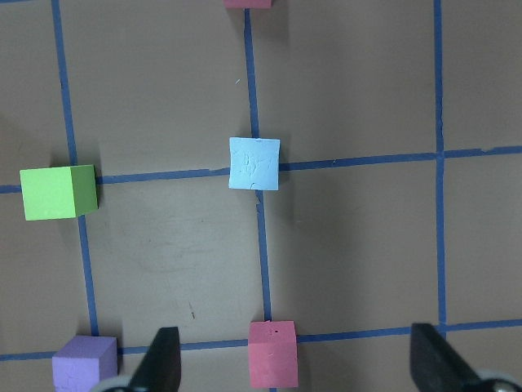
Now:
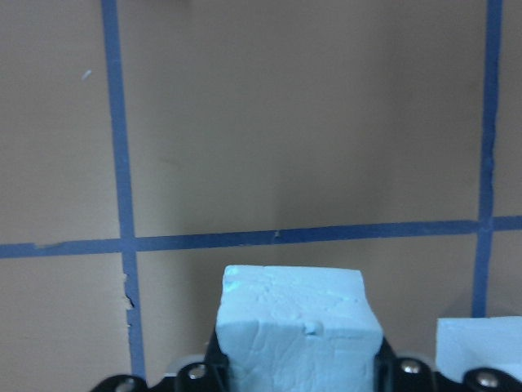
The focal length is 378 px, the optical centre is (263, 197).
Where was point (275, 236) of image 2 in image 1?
[333, 162]
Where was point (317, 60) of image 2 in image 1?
[352, 73]
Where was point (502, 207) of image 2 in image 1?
[448, 145]
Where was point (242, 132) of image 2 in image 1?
[315, 110]
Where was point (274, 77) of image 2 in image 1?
[331, 82]
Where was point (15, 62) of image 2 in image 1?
[200, 77]
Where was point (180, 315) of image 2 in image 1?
[283, 207]
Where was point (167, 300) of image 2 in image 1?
[276, 199]
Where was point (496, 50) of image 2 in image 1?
[440, 66]
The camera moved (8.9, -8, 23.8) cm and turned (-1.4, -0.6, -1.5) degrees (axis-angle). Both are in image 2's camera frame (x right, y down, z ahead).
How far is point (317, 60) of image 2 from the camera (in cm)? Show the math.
In image 1: (352, 73)
Lens distortion: small
Without the rotation = (352, 73) rotated by (1.4, 0.6, 1.5) degrees = (360, 65)
Shift in x = 360 - 317 = 43 px
Pixels from centre = 360 - 263 = 97 px
Depth = (focal length * move right - pixels from centre * move ahead) / shift = (378 * 8.9 - 97 * 23.8) / 43 = (3364.2 - 2308.6) / 43 = 1055.6 / 43 = 24.5 cm
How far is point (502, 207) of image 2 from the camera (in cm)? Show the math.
In image 1: (448, 145)
Lens distortion: small
Without the rotation = (448, 145) rotated by (1.4, 0.6, 1.5) degrees = (455, 140)
Shift in y = 140 - 207 = -67 px
Pixels from centre = 140 - 197 = -57 px
Depth = (focal length * move down - pixels from centre * move ahead) / shift = (378 * (-8) - (-57) * 23.8) / (-67) = (-3024 - (-1356.6)) / (-67) = -1667.4 / (-67) = 24.9 cm
